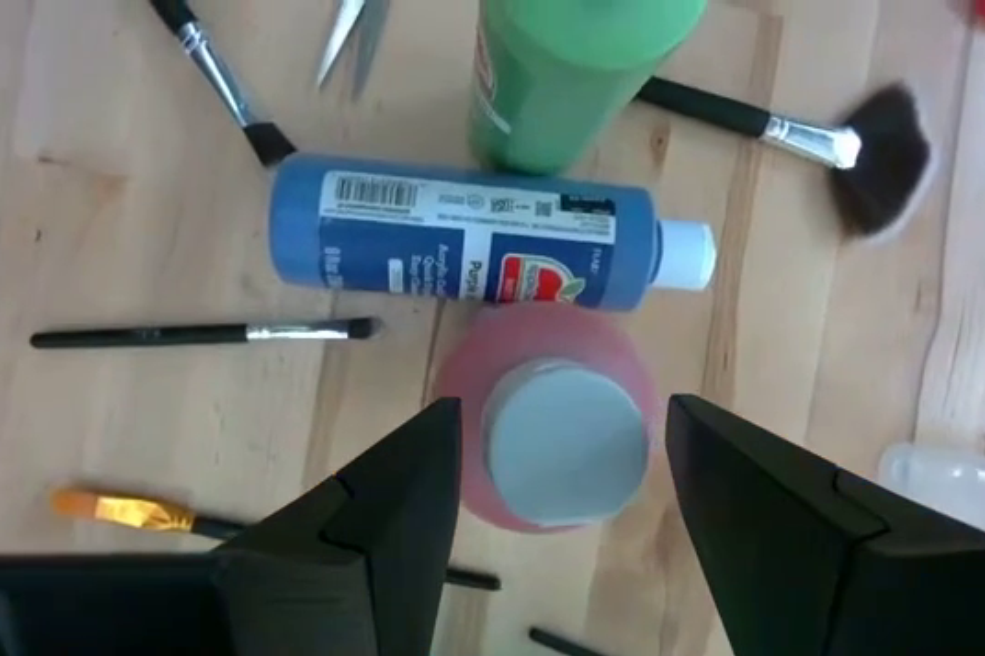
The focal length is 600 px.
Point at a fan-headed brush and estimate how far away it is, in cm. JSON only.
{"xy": [800, 133], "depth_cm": 26.2}
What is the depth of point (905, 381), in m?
0.280
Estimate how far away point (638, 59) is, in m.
0.126
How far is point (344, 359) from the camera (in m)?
0.251
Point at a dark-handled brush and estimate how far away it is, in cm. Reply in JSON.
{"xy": [203, 335], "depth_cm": 24.1}
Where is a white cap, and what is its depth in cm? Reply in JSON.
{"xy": [565, 441], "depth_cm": 9.9}
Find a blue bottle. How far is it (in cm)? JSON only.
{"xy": [478, 236], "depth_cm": 20.5}
